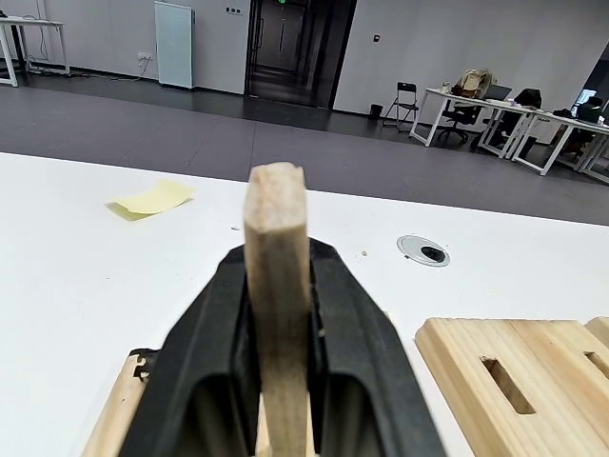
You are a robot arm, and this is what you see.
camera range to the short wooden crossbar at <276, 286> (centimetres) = 6
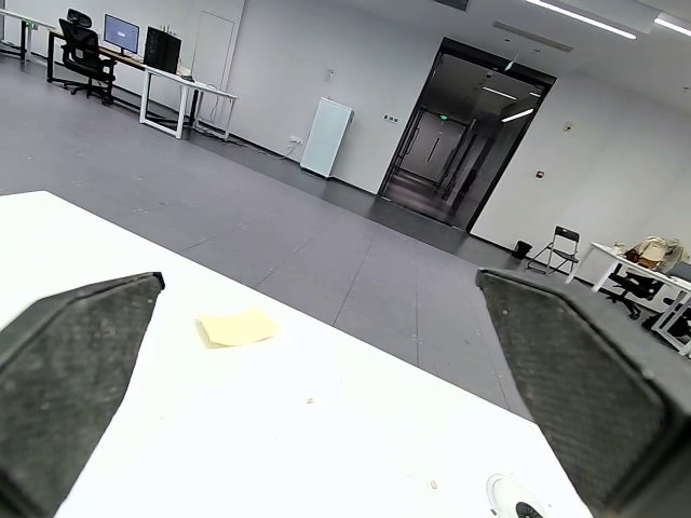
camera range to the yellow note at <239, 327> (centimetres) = 38
